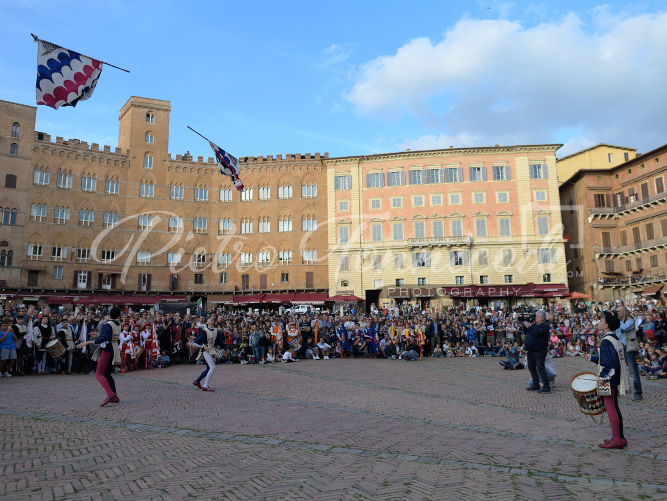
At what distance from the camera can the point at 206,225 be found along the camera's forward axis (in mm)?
53279

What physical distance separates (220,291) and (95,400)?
42.2 m

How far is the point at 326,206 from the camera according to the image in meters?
51.9

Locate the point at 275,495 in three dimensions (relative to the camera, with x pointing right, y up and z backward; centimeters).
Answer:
(-58, -247, -480)

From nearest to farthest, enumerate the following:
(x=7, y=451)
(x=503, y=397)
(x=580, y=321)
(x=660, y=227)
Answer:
(x=7, y=451), (x=503, y=397), (x=580, y=321), (x=660, y=227)

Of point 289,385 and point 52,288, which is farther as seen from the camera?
point 52,288

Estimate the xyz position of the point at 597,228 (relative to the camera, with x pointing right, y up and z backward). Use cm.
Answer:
(2630, 217, -4700)

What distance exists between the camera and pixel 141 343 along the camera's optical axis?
53.3ft

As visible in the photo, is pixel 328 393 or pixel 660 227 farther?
pixel 660 227

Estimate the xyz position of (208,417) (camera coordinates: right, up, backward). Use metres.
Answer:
(-2.20, -2.94, -8.38)

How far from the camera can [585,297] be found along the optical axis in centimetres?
3897

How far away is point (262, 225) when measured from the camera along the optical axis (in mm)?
52680

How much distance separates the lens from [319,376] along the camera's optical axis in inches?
566

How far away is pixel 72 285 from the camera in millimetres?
47561

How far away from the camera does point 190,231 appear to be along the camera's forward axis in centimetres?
5255

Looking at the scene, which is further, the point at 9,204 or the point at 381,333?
the point at 9,204

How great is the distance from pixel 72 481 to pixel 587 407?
676cm

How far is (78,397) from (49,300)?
37510 millimetres

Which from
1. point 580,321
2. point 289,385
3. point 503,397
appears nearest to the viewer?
point 503,397

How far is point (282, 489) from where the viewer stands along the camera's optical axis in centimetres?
499

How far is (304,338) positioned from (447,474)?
51.0ft

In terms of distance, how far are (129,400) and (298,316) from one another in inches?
594

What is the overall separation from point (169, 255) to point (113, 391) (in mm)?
44139
